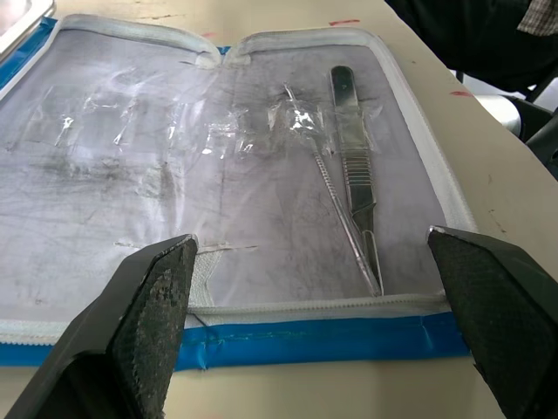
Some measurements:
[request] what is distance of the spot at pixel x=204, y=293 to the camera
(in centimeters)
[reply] 9.4 cm
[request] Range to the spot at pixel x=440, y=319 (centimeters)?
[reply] 8.7 cm
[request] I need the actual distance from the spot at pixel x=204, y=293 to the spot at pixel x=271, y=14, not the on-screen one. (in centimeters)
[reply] 20.2 cm
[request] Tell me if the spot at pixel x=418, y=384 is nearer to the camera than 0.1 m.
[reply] yes
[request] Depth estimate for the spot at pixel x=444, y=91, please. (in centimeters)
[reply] 15.9 cm
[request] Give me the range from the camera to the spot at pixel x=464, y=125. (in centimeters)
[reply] 14.3 cm
